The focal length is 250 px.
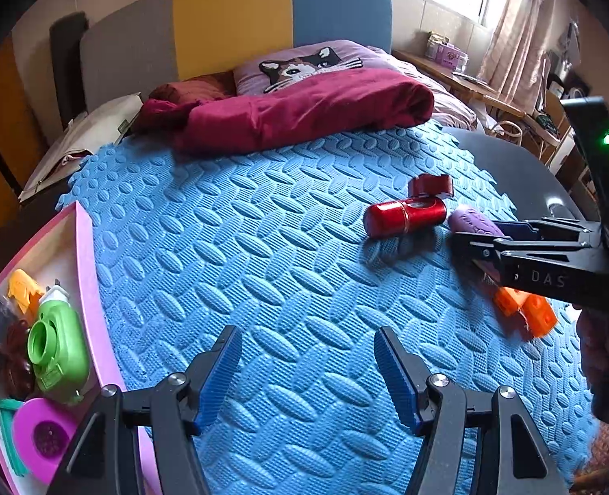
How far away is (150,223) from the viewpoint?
177 millimetres

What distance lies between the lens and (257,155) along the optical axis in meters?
0.231

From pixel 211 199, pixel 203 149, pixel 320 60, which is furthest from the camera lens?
pixel 320 60

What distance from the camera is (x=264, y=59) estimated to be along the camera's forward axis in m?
0.558

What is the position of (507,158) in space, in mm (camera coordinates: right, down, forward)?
(383, -176, 334)

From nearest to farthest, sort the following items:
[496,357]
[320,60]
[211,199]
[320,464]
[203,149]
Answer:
[320,464] < [496,357] < [211,199] < [203,149] < [320,60]

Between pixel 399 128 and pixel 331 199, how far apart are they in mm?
191

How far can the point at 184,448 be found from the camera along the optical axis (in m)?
0.042

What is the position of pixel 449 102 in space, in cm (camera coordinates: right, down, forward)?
(32.1, -33.0, 42.0)

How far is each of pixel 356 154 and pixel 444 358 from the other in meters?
0.203

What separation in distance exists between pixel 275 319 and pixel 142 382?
9.2 centimetres

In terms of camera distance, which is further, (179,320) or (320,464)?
(179,320)

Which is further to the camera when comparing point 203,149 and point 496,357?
point 203,149

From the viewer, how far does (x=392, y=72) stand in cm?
26.5

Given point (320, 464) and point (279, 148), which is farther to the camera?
point (279, 148)

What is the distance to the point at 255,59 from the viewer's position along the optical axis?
0.573m

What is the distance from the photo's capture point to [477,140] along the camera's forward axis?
0.356 metres

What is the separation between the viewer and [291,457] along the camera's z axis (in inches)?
3.67

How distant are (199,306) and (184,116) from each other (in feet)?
0.719

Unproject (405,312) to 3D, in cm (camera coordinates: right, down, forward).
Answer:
(6.4, 4.0, 14.5)

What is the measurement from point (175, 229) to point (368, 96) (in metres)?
0.229

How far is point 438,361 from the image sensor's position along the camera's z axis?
4.93 inches

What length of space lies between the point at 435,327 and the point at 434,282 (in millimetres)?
34
